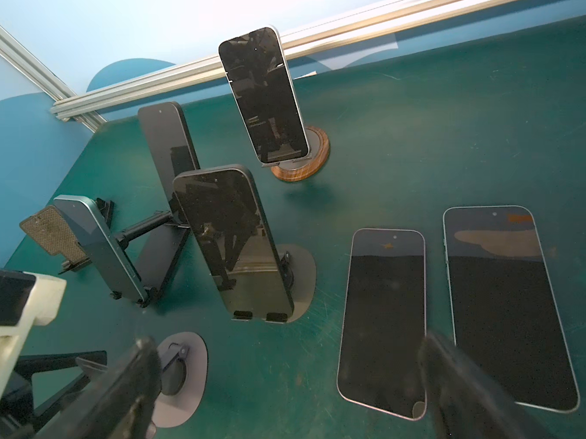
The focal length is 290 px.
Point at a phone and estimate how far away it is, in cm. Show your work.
Position in the image: (384, 320)
Edges: (343, 324), (425, 324)
Size in the image = 425 - 343 = 82 px
Real size ~ 7.2 cm
Depth = focal length * real size / size in the image = 290 * 7.2 / 82 = 25.5 cm
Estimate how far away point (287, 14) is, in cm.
46.6
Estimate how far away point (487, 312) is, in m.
0.239
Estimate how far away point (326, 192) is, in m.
0.372
